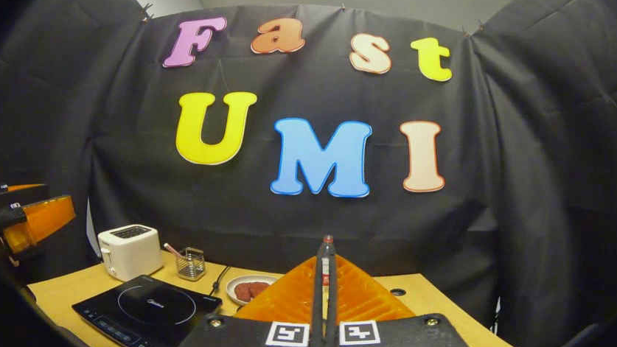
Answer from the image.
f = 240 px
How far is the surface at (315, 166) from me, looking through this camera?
It's roughly 819 millimetres from the lens.
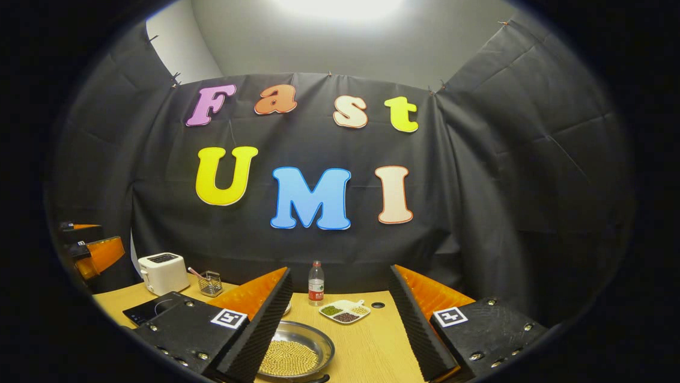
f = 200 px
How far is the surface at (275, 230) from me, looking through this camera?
It's roughly 779 millimetres from the lens.
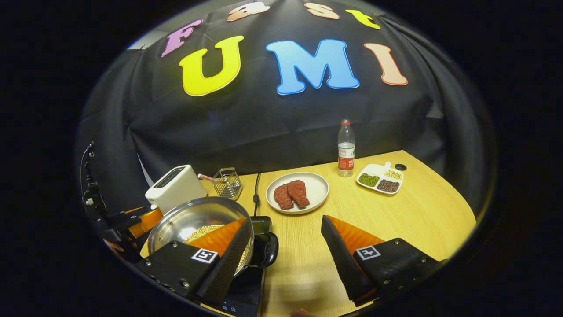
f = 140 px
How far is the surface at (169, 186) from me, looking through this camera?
It's roughly 312 millimetres from the lens.
